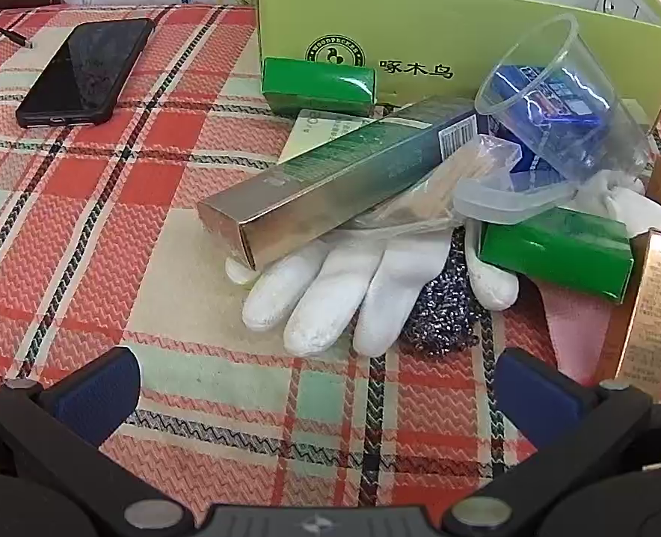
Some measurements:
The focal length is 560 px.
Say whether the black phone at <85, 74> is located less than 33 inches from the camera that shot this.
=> Yes.
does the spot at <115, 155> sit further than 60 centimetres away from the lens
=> No.
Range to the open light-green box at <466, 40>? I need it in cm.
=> About 30.4 centimetres.
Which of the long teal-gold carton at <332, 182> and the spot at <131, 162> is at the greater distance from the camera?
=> The spot at <131, 162>.
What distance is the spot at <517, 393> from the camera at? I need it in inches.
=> About 4.7 inches.
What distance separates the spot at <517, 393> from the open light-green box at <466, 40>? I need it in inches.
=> About 9.8 inches.
